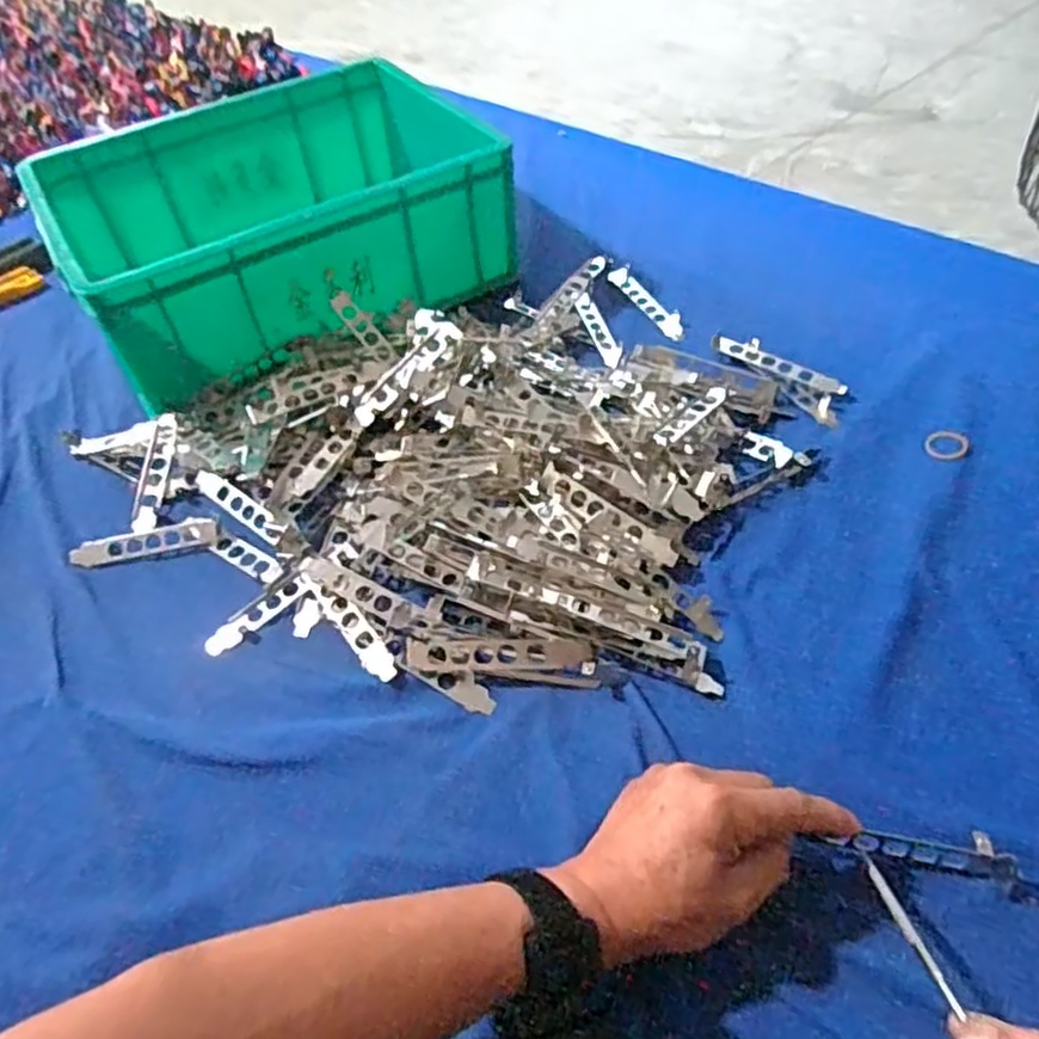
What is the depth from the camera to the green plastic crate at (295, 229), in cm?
81.3
